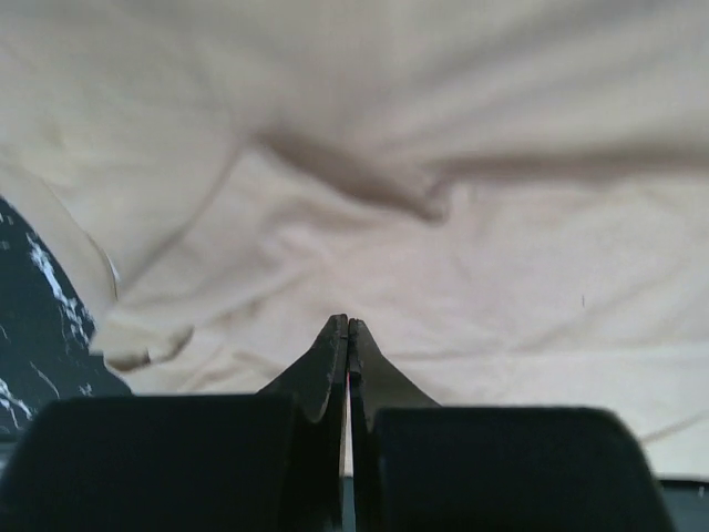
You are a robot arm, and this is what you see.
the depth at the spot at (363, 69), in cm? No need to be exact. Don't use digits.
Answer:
Nineteen centimetres.
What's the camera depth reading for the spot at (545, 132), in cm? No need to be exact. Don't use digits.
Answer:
Nineteen centimetres.
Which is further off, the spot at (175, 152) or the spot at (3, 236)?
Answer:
The spot at (3, 236).
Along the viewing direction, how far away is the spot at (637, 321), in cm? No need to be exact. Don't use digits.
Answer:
Twenty-five centimetres.
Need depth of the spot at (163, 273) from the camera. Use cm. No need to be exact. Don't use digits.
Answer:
Twenty-six centimetres.
